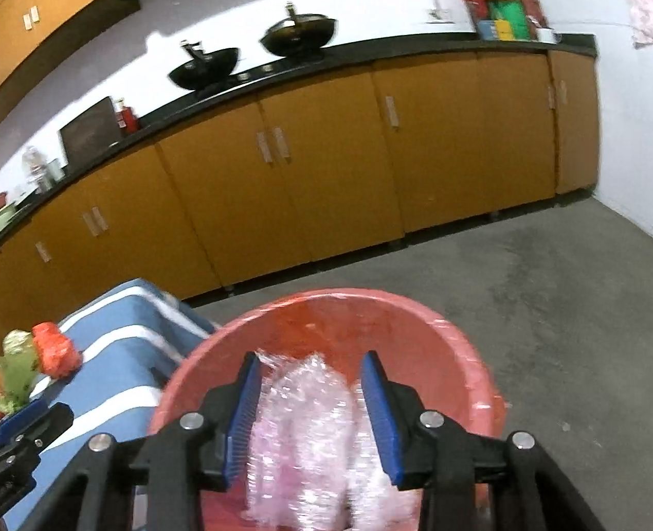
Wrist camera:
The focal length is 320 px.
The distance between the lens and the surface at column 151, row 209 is 103.0 centimeters.
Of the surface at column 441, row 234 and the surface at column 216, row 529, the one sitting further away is the surface at column 441, row 234.
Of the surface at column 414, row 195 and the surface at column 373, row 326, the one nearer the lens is the surface at column 373, row 326.
